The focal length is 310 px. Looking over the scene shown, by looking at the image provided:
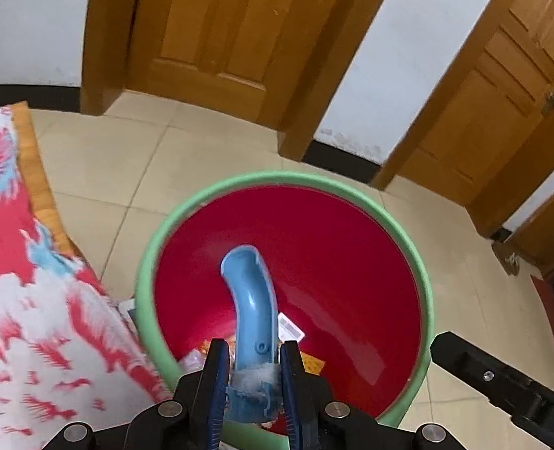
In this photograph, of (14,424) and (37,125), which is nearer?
(14,424)

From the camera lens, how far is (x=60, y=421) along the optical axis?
98 millimetres

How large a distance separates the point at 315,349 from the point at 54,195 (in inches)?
35.50

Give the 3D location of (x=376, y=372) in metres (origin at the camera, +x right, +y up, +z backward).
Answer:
(0.103, -0.145, -0.281)

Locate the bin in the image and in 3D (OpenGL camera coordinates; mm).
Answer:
(411,276), at (127, -46, -277)

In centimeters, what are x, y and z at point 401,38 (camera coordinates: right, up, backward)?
(45.8, 69.8, -94.7)

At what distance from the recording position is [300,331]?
440 mm

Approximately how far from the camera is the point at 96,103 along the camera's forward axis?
3.598 ft

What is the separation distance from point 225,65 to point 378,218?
1241mm

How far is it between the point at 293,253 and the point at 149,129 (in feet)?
3.457

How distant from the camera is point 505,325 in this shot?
48.63 inches

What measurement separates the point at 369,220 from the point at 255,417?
244mm

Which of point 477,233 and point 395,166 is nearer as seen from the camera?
point 395,166

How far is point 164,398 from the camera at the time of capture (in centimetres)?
13.0

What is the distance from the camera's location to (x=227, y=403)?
10.3 centimetres

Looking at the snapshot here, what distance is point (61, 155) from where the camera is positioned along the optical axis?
93.4 centimetres

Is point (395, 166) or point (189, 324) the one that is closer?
point (189, 324)

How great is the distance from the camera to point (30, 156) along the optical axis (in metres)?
0.196
